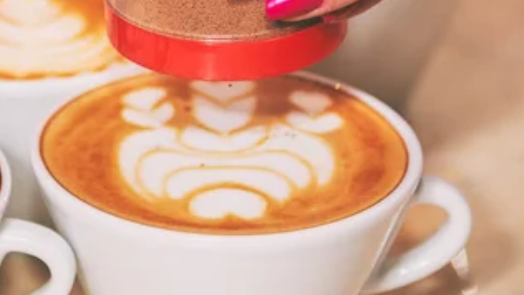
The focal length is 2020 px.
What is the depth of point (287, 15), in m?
0.53
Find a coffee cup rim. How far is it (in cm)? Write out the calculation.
Location: (246, 239)
Edges: (47, 196), (422, 176)
Apparent span = √((422 - 47)² + (196 - 176)²) = 376 px
Actual span ≈ 9.9 cm
Distance from the camera = focal length · actual span / apparent span = 2020 · 9.9 / 376 = 53.2 cm
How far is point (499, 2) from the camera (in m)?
0.77
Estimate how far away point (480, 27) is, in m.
0.75
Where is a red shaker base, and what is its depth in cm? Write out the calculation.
Location: (223, 52)
Edges: (111, 43), (330, 53)
Apparent span = √((330 - 111)² + (53 - 43)²) = 219 px
Actual span ≈ 5.8 cm
Distance from the camera = focal length · actual span / apparent span = 2020 · 5.8 / 219 = 53.5 cm
